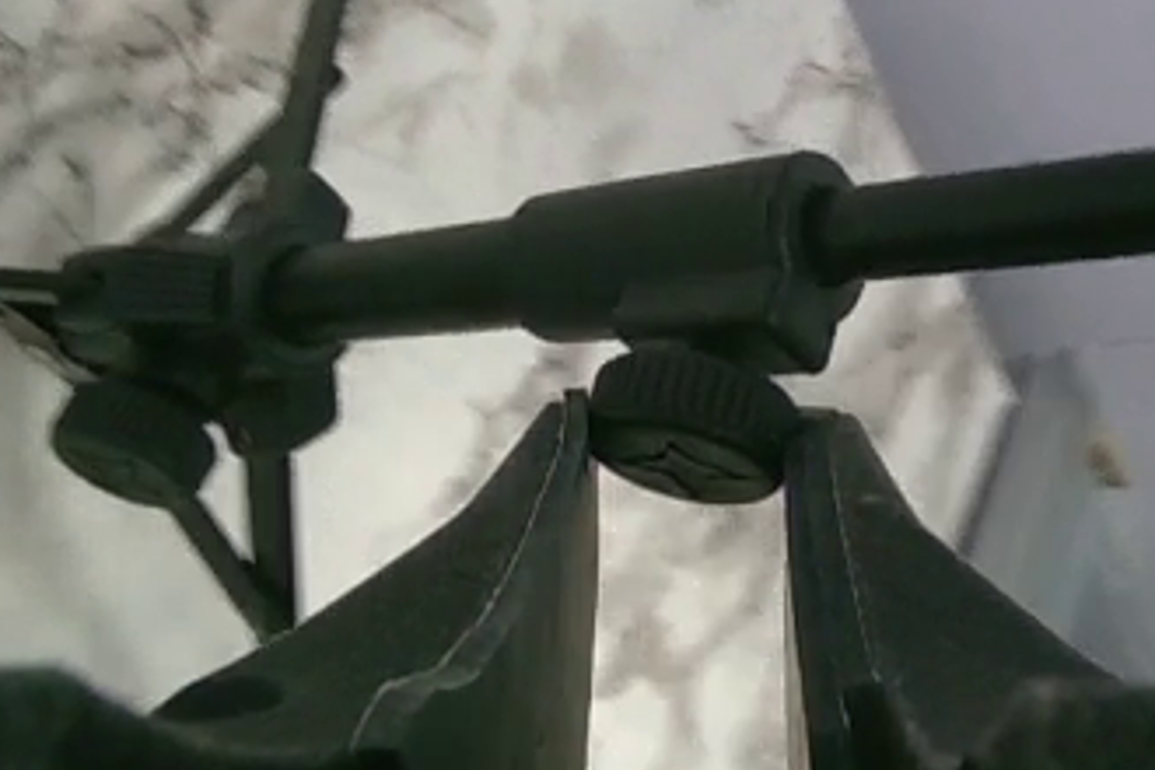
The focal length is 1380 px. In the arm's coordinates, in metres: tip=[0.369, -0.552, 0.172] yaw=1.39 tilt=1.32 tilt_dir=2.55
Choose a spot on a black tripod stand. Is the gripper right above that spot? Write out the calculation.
Black tripod stand: at (694, 257)
Going straight down, the gripper lands at: (222, 475)
Gap right in the picture ≈ -0.010 m, after correcting for the viewing angle (in raw pixels, the point is right of the landing spot)
Gap up in the picture ≈ 0.018 m
Picture right, in the arm's axes = (cos(yaw), sin(yaw)) = (cos(1.39), sin(1.39)) = (0.180, 0.984)
Picture up, in the arm's axes = (-sin(yaw), cos(yaw)) = (-0.984, 0.180)
Move = gap right × picture right + gap up × picture up = -0.010 × (0.180, 0.984) + 0.018 × (-0.984, 0.180) = (-0.020, -0.007) m
New position = tip + move = (0.369, -0.552) + (-0.020, -0.007) = (0.349, -0.559) m
Length of the move = √((-0.020)² + (-0.007)²) = 0.021 m
Lined up (within 0.02 m)? 0.021 ≥ 0.02, so no
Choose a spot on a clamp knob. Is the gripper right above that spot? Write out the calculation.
Clamp knob: at (694, 414)
Going straight down, the gripper lands at: (222, 475)
Gap right in the picture ≈ -0.015 m, after correcting for the viewing angle (in raw pixels, the point is right of the landing spot)
Gap up in the picture ≈ 0.001 m
Picture right, in the arm's axes = (cos(yaw), sin(yaw)) = (cos(1.39), sin(1.39)) = (0.180, 0.984)
Picture up, in the arm's axes = (-sin(yaw), cos(yaw)) = (-0.984, 0.180)
Move = gap right × picture right + gap up × picture up = -0.015 × (0.180, 0.984) + 0.001 × (-0.984, 0.180) = (-0.004, -0.015) m
New position = tip + move = (0.369, -0.552) + (-0.004, -0.015) = (0.365, -0.567) m
Length of the move = √((-0.004)² + (-0.015)²) = 0.016 m
Lined up (within 0.02 m)? 0.016 < 0.02, so yes
